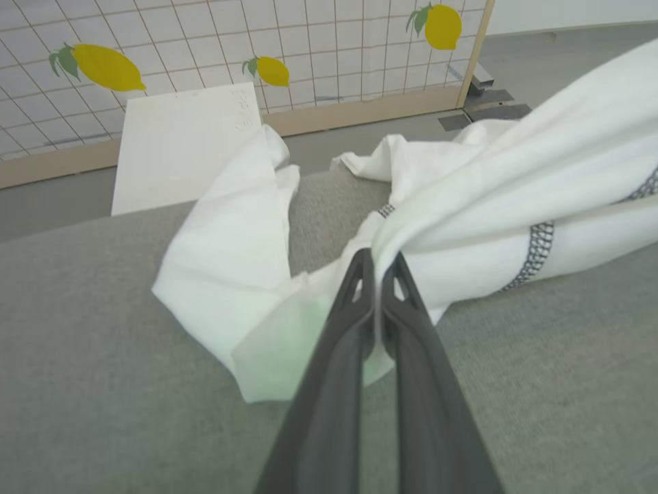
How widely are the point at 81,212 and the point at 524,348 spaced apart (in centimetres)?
78.1

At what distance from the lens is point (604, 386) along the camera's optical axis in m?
0.132

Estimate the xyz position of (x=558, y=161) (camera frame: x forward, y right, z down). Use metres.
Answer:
(0.113, 0.085, -0.032)

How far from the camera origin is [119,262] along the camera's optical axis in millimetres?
196

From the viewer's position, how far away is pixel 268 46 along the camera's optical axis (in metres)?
0.579

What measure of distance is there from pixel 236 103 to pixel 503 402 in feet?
2.015

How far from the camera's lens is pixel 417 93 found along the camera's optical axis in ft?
2.382

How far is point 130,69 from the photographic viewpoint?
0.567m

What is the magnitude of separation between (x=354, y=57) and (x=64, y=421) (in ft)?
2.185

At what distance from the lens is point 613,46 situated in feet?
3.001

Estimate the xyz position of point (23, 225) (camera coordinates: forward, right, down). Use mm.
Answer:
(670, -574, -41)

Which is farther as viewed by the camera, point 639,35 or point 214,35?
point 639,35

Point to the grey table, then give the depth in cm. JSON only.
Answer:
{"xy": [64, 357], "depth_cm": 16.4}

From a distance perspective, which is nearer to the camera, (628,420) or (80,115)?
(628,420)

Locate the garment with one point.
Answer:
[566, 165]

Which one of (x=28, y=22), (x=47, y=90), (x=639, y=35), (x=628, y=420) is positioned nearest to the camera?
(x=628, y=420)

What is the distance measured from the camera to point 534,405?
0.433 feet

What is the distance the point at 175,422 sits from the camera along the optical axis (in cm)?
14.3

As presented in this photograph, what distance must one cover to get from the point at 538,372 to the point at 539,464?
3.6cm
